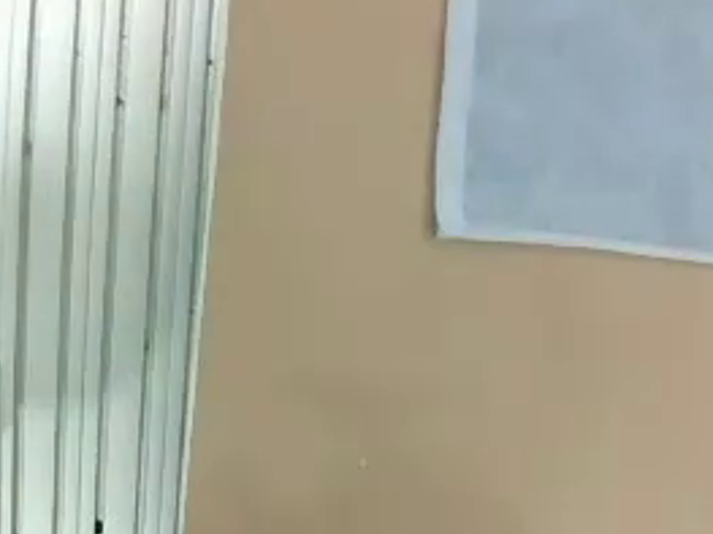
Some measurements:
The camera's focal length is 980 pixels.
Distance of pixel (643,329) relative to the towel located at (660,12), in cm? 20.5
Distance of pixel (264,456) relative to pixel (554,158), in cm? 25.1
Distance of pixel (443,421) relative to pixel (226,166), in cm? 20.3
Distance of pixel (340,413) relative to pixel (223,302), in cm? 9.7
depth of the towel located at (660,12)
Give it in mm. 605
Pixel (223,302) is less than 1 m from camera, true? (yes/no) Yes
